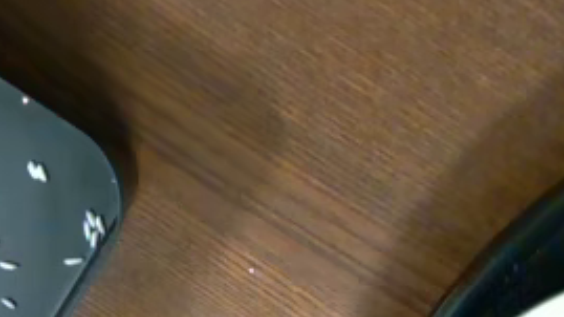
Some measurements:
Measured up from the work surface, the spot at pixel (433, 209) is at 0.000 m.
